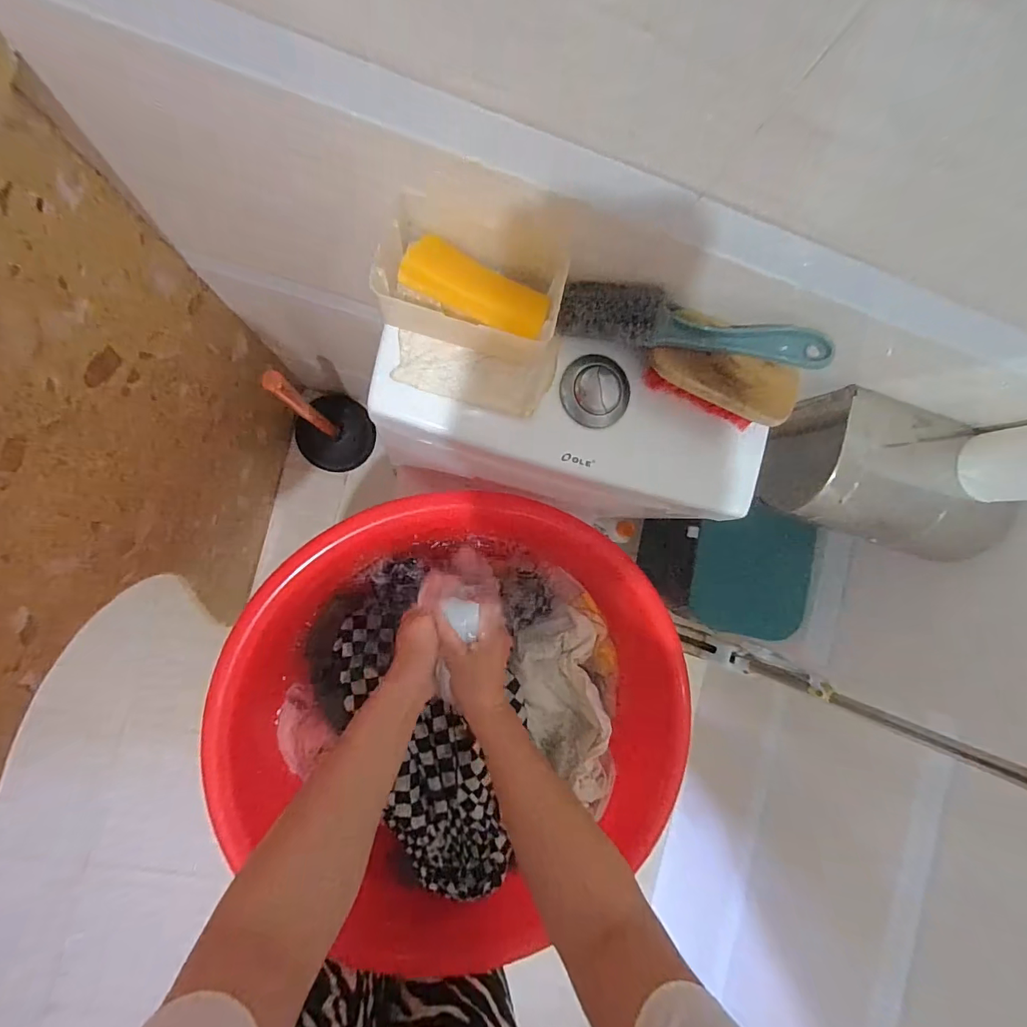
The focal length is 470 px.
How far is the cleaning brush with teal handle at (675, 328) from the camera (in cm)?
34.8
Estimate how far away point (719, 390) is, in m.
0.365
